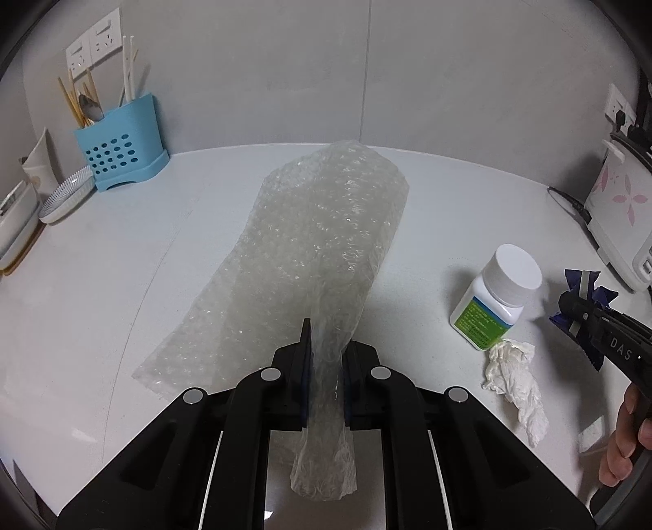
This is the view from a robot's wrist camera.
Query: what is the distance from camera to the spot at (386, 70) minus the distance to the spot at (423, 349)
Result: 9.8 centimetres
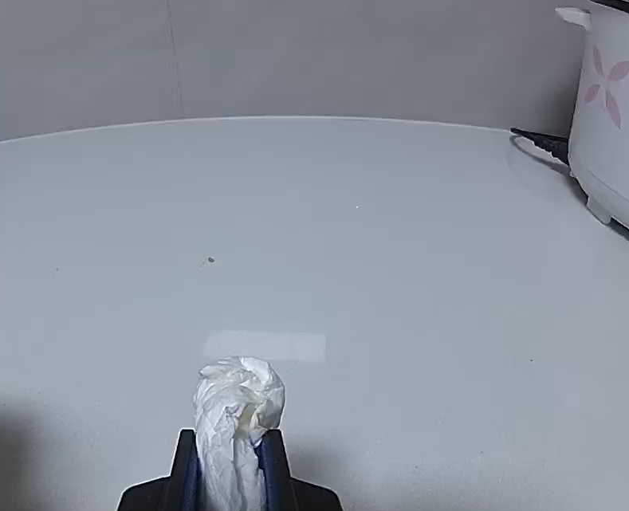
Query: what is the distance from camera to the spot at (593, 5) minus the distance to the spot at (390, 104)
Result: -21.9 centimetres
